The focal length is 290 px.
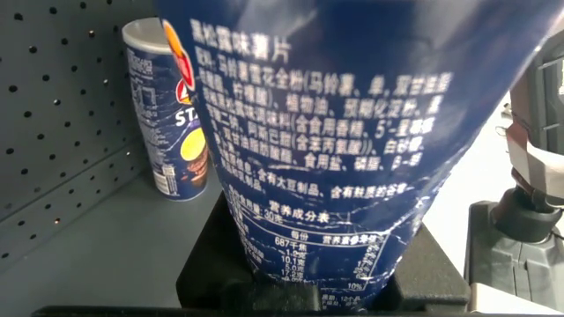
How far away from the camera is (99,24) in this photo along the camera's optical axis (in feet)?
0.830

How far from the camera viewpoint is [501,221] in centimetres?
40.0

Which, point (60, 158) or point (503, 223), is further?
point (503, 223)

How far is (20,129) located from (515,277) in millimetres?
539

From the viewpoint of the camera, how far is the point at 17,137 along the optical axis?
0.764ft

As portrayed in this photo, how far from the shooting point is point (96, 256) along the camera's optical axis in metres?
0.285

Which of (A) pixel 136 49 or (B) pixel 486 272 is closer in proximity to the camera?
(A) pixel 136 49

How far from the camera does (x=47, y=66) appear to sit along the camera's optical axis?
0.231m

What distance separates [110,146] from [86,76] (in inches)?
3.23

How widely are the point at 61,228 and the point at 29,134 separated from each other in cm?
11.0

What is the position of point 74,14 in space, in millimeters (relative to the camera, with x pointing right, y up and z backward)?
(-165, 118, -233)

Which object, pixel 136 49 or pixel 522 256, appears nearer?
pixel 136 49

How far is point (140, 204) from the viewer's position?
0.337m

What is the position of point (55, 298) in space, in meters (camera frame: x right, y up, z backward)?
(-0.196, -0.121, -0.253)

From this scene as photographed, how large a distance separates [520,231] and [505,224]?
0.018m

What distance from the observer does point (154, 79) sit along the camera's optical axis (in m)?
0.250

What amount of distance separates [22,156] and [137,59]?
126mm

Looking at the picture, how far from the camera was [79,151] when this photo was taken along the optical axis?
28.6cm

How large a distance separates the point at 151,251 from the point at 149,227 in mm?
30

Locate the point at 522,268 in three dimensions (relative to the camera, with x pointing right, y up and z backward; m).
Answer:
(0.306, -0.135, -0.362)

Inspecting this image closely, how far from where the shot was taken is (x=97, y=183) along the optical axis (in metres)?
0.318
